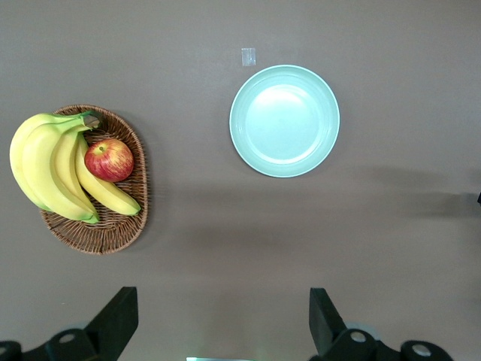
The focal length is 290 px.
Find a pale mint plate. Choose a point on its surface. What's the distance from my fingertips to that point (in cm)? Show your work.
Where the fingertips would meet: pixel (224, 293), depth: about 16.4 cm
Pale mint plate: pixel (284, 110), depth: about 53.4 cm
Ahead = object depth - fingertip depth = 53.4 - 16.4 = 37.0 cm
Right of the fingertips: about 8.7 cm
Down from the fingertips: about -19.6 cm
Distance = sqrt(ahead^2 + right^2 + down^2) = sqrt(37.0^2 + 8.7^2 + (-19.6)^2) = 42.8 cm
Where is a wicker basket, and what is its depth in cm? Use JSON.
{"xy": [114, 233], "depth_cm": 56.7}
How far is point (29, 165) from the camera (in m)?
0.44
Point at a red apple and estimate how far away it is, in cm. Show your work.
Location: (109, 158)
Edge pixels: (84, 160), (133, 160)
Span in the image = 133 - 84 = 49 px
True span: about 7.9 cm
Depth = focal length * true span / span in the image = 290 * 7.9 / 49 = 46.8 cm
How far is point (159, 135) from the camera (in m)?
0.55
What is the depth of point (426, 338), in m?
0.64
